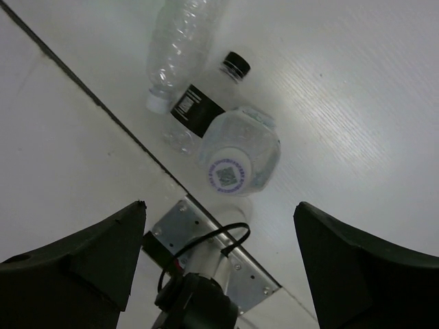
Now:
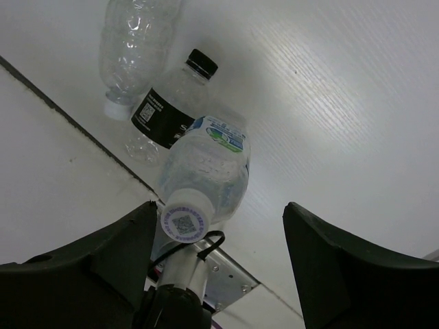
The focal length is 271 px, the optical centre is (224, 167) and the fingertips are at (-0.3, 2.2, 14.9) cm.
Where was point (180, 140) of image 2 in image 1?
[221, 116]
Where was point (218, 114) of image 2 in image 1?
[249, 107]
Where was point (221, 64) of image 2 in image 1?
[253, 67]
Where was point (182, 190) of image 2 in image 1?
[225, 149]
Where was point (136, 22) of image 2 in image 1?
[183, 25]
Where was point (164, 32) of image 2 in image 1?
[206, 35]
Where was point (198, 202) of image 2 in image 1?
[240, 156]
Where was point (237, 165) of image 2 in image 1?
[271, 137]
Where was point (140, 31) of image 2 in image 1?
[186, 32]
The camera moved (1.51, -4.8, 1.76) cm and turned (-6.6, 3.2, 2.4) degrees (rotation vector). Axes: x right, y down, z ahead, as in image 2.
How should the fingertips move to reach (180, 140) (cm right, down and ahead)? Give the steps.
Match in image 1: (221, 116)
Lens distortion: small
Corrected for the turn = (221, 116) rotated by (6.6, -3.2, -2.4) degrees = (203, 83)
Parallax in y = 83 - 140 = -57 px
Pixels from centre = 83 - 167 = -84 px
Depth = (focal length · move down - pixels from centre · move ahead) / parallax = (271 · (-4.8) - (-84) · 1.76) / (-57) = (-1300.8 - (-147.84)) / (-57) = -1152.96 / (-57) = 20.2 cm
Right of the camera = (x - centre x) · depth / focal length = (180 - 224) · 20.2 / 271 = -3.3 cm
Down from the camera = (y - centre y) · depth / focal length = (140 - 167) · 20.2 / 271 = -2.0 cm
From the fingertips = (right, down, depth) - fingertips = (-3.3, -2.0, 20.2) - (-0.3, 2.2, 14.9) = (-3.0, -4.2, 5.3) cm
Would closing now pinch that exact spot? no
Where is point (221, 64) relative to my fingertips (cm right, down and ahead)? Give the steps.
Match in image 1: (253, 67)
Lens distortion: small
Corrected for the turn = (253, 67) rotated by (6.6, -3.2, -2.4) degrees = (234, 29)
Parallax in y = 29 - 64 = -35 px
Pixels from centre = 29 - 167 = -138 px
Depth = (focal length · move down - pixels from centre · move ahead) / parallax = (271 · (-4.8) - (-138) · 1.76) / (-35) = (-1300.8 - (-242.88)) / (-35) = -1057.92 / (-35) = 30.2 cm
Right of the camera = (x - centre x) · depth / focal length = (221 - 224) · 30.2 / 271 = -0.3 cm
Down from the camera = (y - centre y) · depth / focal length = (64 - 167) · 30.2 / 271 = -11.5 cm
From the fingertips = (right, down, depth) - fingertips = (-0.3, -11.5, 30.2) - (-0.3, 2.2, 14.9) = (0.0, -13.7, 15.3) cm
Would closing now pinch that exact spot? no
